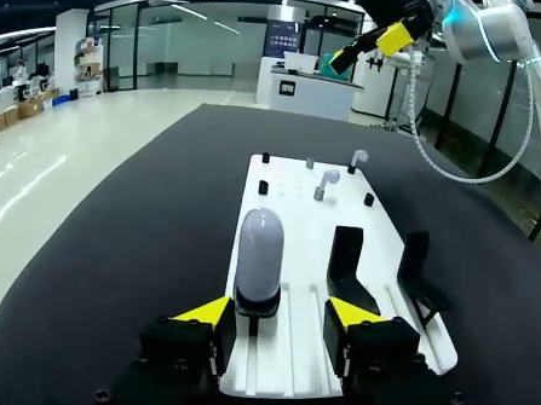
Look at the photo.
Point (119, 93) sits 4.369m from the camera.
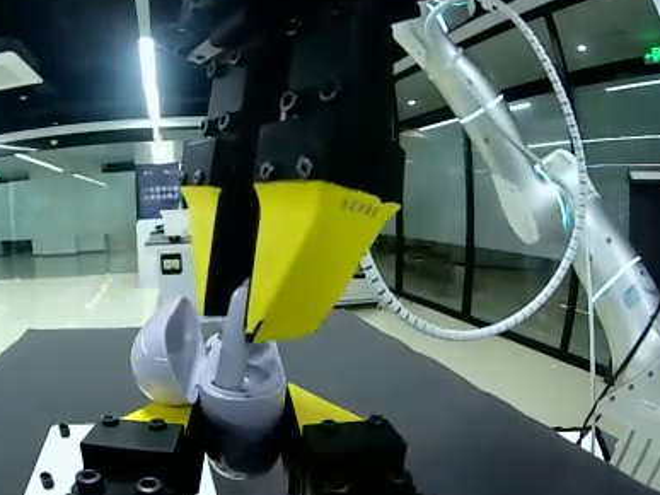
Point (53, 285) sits 3.550m from the camera.
